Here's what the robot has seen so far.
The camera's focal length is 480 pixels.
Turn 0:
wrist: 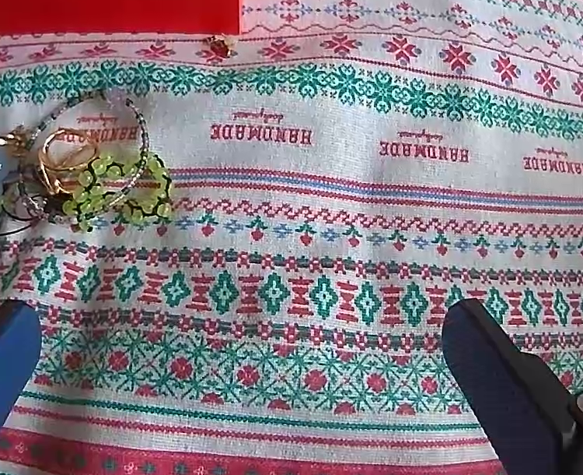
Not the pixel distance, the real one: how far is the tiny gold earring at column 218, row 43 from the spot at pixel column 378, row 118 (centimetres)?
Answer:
The distance of the tiny gold earring at column 218, row 43 from the spot at pixel column 378, row 118 is about 8.4 cm.
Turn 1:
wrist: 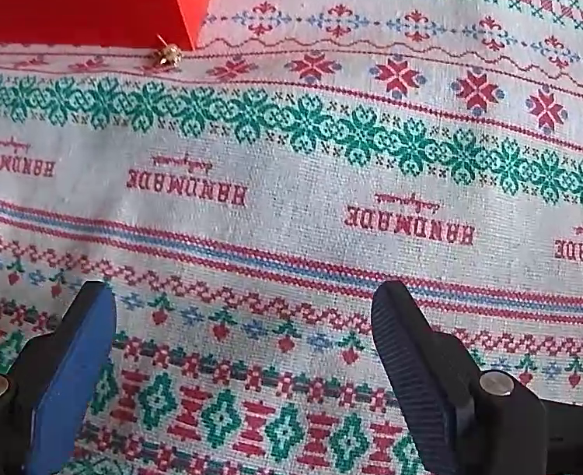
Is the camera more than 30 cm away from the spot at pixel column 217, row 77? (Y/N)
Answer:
N
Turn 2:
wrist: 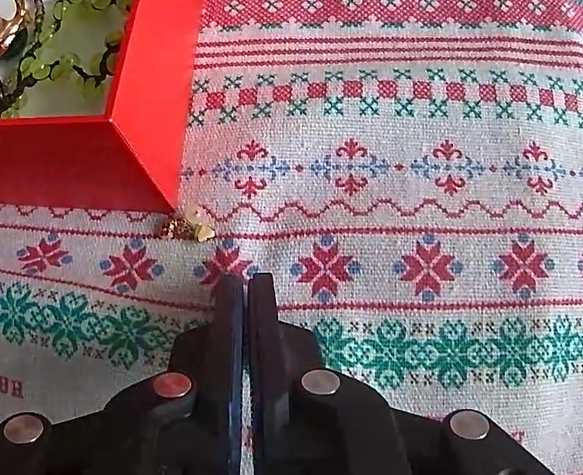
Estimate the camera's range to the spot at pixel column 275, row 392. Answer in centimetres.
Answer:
By my estimate, the spot at pixel column 275, row 392 is 8.2 cm from the camera.
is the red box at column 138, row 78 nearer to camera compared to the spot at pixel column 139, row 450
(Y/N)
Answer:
N
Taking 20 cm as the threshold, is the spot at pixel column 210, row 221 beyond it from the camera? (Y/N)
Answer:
N
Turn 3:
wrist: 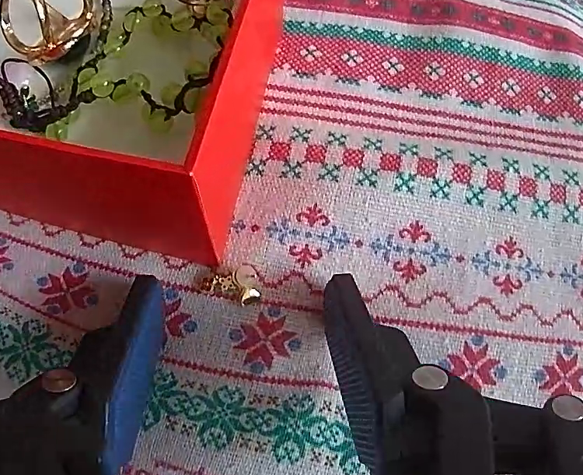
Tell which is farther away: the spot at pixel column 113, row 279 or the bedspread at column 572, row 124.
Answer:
Measured from the camera, the farther of the spot at pixel column 113, row 279 and the bedspread at column 572, row 124 is the bedspread at column 572, row 124.
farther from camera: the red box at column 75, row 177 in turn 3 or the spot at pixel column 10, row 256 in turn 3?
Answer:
In terms of distance to the camera, between the red box at column 75, row 177 in turn 3 and the spot at pixel column 10, row 256 in turn 3 the larger belongs to the spot at pixel column 10, row 256 in turn 3.
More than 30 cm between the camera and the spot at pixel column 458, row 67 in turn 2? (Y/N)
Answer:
N
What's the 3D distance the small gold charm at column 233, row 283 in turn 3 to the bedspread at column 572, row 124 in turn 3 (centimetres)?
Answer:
The segment joining the small gold charm at column 233, row 283 in turn 3 and the bedspread at column 572, row 124 in turn 3 has a length of 13.0 cm.
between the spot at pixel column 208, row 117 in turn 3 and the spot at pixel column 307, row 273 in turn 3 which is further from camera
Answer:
Between the spot at pixel column 208, row 117 in turn 3 and the spot at pixel column 307, row 273 in turn 3, the one lying at greater depth is the spot at pixel column 307, row 273 in turn 3.
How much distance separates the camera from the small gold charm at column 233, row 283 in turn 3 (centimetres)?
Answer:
The range from the camera to the small gold charm at column 233, row 283 in turn 3 is 13.0 cm.
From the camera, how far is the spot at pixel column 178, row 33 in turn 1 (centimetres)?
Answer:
In camera coordinates, the spot at pixel column 178, row 33 in turn 1 has a depth of 16.2 cm.
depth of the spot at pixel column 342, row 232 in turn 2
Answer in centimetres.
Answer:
The z-distance from the camera to the spot at pixel column 342, row 232 in turn 2 is 13.5 cm.
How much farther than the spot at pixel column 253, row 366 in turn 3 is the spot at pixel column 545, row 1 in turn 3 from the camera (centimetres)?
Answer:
Behind the spot at pixel column 253, row 366 in turn 3, at a greater camera distance, sits the spot at pixel column 545, row 1 in turn 3, by 4.8 cm.
